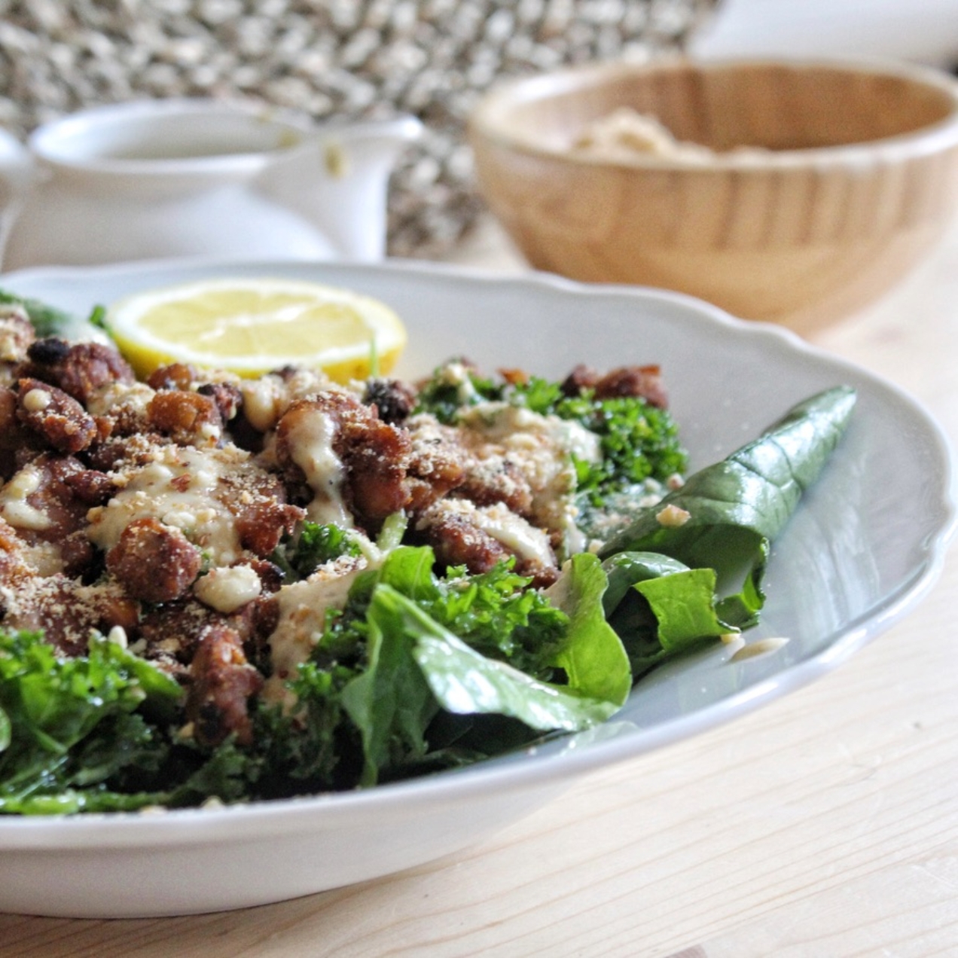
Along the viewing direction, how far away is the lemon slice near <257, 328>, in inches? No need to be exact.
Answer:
about 16 in
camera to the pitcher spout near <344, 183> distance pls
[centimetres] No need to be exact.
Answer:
about 47 cm
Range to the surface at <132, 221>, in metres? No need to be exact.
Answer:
about 0.46 m
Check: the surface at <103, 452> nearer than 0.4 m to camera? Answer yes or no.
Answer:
yes
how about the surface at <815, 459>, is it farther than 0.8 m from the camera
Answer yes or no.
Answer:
no
